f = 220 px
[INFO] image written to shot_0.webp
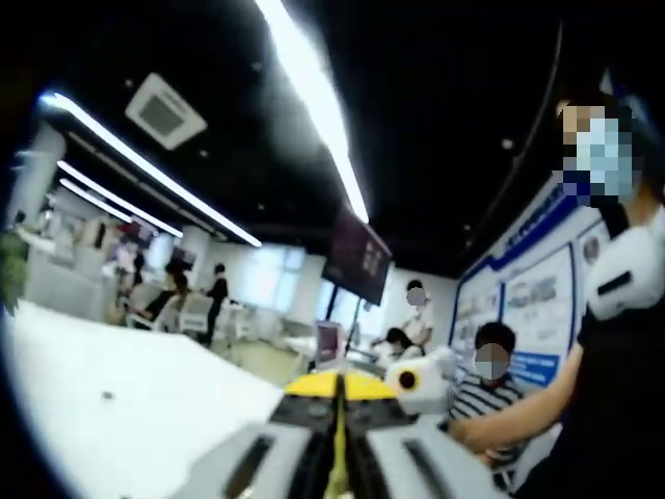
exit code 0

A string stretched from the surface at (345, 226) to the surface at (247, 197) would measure three hundred thirty-four centimetres.
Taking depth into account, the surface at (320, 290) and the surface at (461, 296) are two hundred ninety centimetres apart.
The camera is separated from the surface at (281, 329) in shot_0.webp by four hundred forty-two centimetres.
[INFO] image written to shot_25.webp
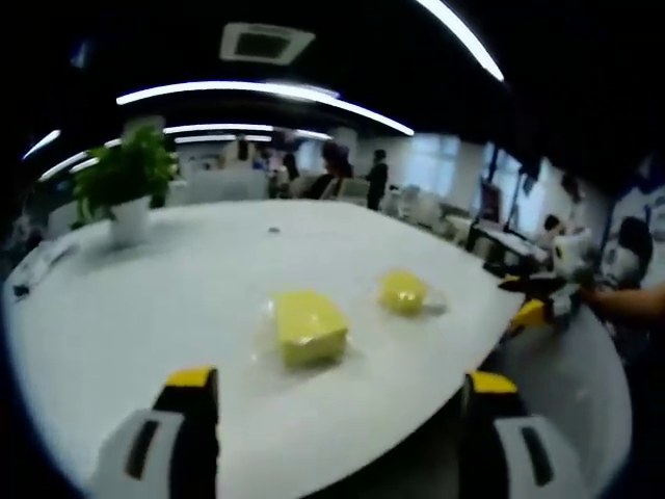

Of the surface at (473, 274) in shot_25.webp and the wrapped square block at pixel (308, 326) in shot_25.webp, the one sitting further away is the surface at (473, 274) in shot_25.webp.
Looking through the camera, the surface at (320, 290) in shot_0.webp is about four hundred sixty-seven centimetres away.
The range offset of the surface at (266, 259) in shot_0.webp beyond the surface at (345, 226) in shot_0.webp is four hundred sixteen centimetres.
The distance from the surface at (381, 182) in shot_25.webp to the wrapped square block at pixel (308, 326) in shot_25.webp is three hundred fifty-four centimetres.
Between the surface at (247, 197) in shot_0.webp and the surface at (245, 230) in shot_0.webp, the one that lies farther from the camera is the surface at (245, 230) in shot_0.webp.
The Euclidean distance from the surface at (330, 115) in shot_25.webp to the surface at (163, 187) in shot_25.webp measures five hundred forty-three centimetres.
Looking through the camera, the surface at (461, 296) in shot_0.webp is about three hundred seventy-three centimetres away.
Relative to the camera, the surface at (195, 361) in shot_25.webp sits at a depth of eighteen centimetres.
